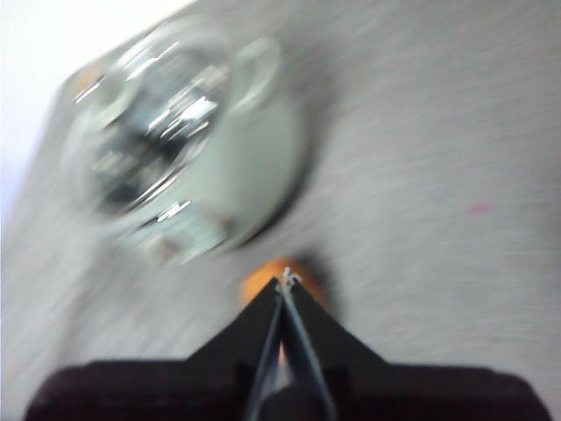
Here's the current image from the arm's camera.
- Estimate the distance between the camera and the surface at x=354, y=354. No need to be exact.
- about 8 cm
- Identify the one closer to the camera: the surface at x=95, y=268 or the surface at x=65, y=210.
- the surface at x=95, y=268
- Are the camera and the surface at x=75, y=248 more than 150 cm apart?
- no
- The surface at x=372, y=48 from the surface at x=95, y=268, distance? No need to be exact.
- about 49 cm
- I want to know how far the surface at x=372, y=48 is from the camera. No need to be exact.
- about 45 cm
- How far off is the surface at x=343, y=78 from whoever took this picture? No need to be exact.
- about 45 cm
